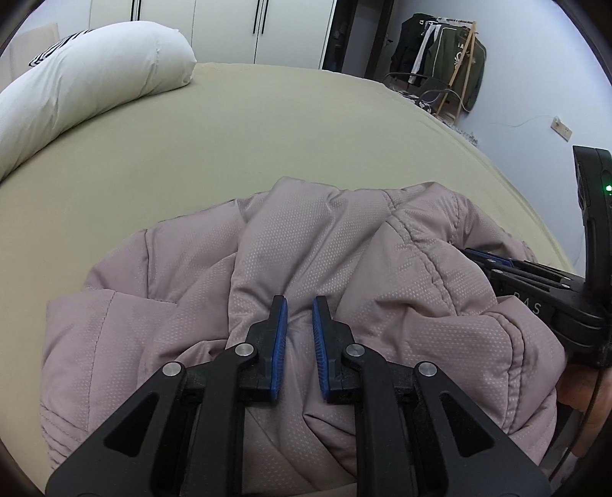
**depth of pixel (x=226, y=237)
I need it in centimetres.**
14.7 cm.

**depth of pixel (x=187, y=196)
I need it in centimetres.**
20.2 cm.

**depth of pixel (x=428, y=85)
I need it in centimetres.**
142.6 cm.

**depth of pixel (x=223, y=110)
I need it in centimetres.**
36.1 cm.

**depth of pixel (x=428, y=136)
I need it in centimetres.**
46.1 cm.

